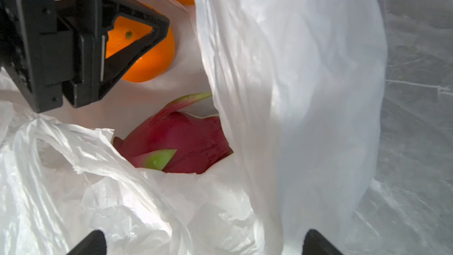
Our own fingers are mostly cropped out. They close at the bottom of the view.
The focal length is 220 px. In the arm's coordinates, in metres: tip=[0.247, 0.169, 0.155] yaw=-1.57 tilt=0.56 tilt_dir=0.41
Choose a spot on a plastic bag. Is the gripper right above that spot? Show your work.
Plastic bag: at (17, 179)
Spot straight below the gripper: (233, 173)
Offset right in the image ≈ -0.101 m
Offset up in the image ≈ 0.020 m, ignoring height (the point only appears below the landing spot because of the viewpoint)
Image right, in the arm's axes = (cos(yaw), sin(yaw)) = (cos(-1.57), sin(-1.57)) = (0.001, -1.000)
Image up, in the arm's axes = (-sin(yaw), cos(yaw)) = (1.000, 0.001)
Move = offset right * image right + offset up * image up = -0.101 * (0.001, -1.000) + 0.020 * (1.000, 0.001) = (0.020, 0.101) m
New position = tip + move = (0.247, 0.169) + (0.020, 0.101) = (0.267, 0.270) m
Distance to move = sqrt(0.020^2 + 0.101^2) = 0.103 m
Lined up (within 0.02 m)? 0.103 >= 0.02, so no
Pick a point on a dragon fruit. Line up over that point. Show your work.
Dragon fruit: at (177, 143)
Spot straight below the gripper: (233, 173)
Offset right in the image ≈ -0.037 m
Offset up in the image ≈ 0.034 m
Image right, in the arm's axes = (cos(yaw), sin(yaw)) = (cos(-1.57), sin(-1.57)) = (0.001, -1.000)
Image up, in the arm's axes = (-sin(yaw), cos(yaw)) = (1.000, 0.001)
Move = offset right * image right + offset up * image up = -0.037 * (0.001, -1.000) + 0.034 * (1.000, 0.001) = (0.034, 0.037) m
New position = tip + move = (0.247, 0.169) + (0.034, 0.037) = (0.281, 0.206) m
Distance to move = sqrt(0.034^2 + 0.037^2) = 0.050 m
Lined up before the move (within 0.02 m)? 0.050 >= 0.02, so no
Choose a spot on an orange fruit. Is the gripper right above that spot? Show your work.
Orange fruit: at (154, 61)
Spot straight below the gripper: (233, 173)
Offset right in the image ≈ -0.073 m
Offset up in the image ≈ 0.106 m
Image right, in the arm's axes = (cos(yaw), sin(yaw)) = (cos(-1.57), sin(-1.57)) = (0.001, -1.000)
Image up, in the arm's axes = (-sin(yaw), cos(yaw)) = (1.000, 0.001)
Move = offset right * image right + offset up * image up = -0.073 * (0.001, -1.000) + 0.106 * (1.000, 0.001) = (0.106, 0.073) m
New position = tip + move = (0.247, 0.169) + (0.106, 0.073) = (0.353, 0.242) m
Distance to move = sqrt(0.106^2 + 0.073^2) = 0.129 m
Lined up (within 0.02 m)? 0.129 >= 0.02, so no
